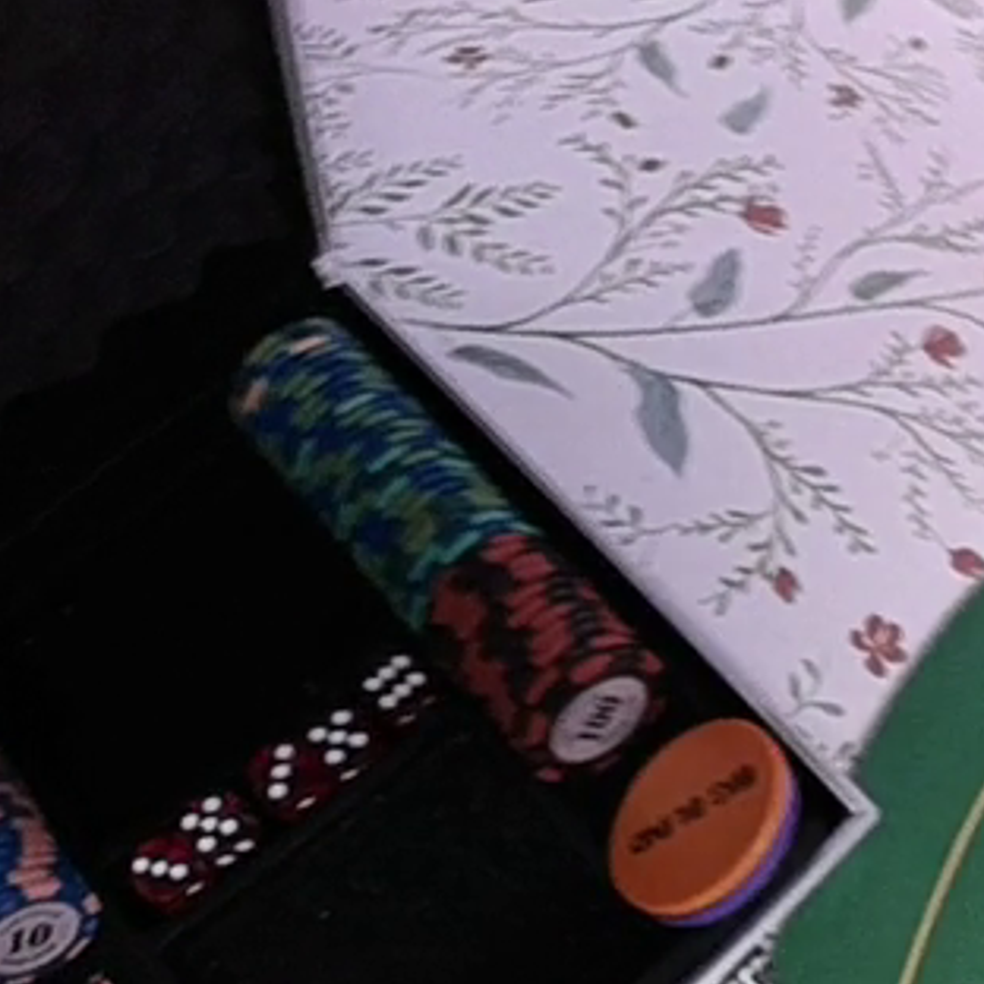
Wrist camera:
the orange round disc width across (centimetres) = 4.8
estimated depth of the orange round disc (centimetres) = 22.8
